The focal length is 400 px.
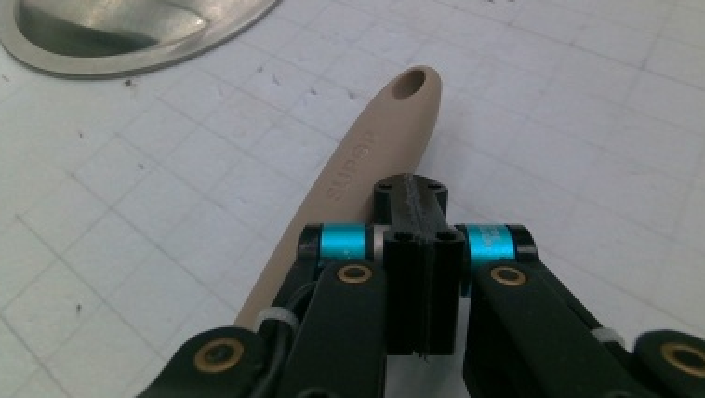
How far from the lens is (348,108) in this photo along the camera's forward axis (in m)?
0.14

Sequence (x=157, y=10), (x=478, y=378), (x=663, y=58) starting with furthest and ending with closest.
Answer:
(x=157, y=10), (x=663, y=58), (x=478, y=378)

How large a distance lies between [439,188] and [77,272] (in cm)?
10.9

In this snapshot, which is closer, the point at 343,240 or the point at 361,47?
the point at 343,240

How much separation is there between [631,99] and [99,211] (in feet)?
0.59

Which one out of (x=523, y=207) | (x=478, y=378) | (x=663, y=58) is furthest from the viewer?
(x=663, y=58)

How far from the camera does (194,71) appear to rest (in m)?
0.16

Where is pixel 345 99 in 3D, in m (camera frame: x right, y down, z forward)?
(-0.003, -0.036, 0.144)

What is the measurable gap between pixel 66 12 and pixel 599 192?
0.23 meters

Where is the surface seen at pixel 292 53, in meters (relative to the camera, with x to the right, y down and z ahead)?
(-0.024, -0.058, 0.159)

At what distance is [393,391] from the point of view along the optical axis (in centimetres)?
9.5

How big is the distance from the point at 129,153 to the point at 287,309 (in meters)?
0.11

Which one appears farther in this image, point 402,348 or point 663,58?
point 663,58

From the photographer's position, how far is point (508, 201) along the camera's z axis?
0.382 ft

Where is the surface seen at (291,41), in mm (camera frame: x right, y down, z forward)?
(-25, -64, 163)

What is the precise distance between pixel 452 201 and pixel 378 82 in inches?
2.18

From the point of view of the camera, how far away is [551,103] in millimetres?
133

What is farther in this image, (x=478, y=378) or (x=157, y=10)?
(x=157, y=10)

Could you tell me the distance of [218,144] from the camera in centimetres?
14.0

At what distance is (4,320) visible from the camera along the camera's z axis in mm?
116

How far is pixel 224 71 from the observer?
0.520ft

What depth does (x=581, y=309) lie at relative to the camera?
64mm

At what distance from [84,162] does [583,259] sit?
16.3 centimetres
